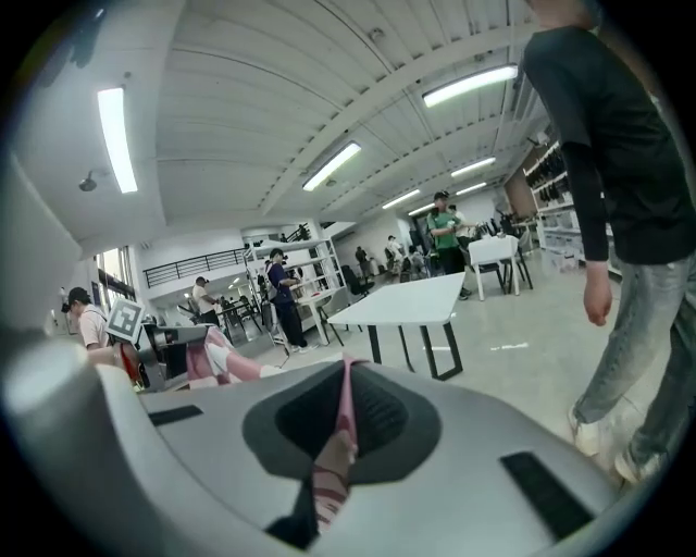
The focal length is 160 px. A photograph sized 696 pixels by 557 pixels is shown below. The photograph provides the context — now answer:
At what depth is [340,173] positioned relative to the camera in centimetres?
305.5

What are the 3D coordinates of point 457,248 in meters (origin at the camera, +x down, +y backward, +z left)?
(-0.494, -2.244, -1.641)

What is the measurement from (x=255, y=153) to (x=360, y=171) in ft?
7.177

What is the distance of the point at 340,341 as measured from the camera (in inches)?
87.39

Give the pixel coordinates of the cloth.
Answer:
[334,447]

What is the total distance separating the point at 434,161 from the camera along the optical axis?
3.300 meters

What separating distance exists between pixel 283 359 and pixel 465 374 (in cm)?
244.0

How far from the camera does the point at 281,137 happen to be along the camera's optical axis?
1.649 metres

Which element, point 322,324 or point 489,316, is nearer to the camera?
point 489,316

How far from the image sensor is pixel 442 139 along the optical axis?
238.9 cm

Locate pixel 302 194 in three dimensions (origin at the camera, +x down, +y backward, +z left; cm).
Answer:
(-197.1, -339.6, 109.5)

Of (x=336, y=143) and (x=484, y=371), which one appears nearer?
(x=484, y=371)

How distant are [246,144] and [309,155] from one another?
2.924 feet

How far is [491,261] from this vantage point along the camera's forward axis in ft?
5.821

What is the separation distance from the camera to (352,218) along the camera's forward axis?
5.193 m

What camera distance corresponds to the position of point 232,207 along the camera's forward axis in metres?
2.720

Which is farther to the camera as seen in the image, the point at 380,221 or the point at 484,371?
the point at 380,221

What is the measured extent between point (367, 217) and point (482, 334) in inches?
190.83
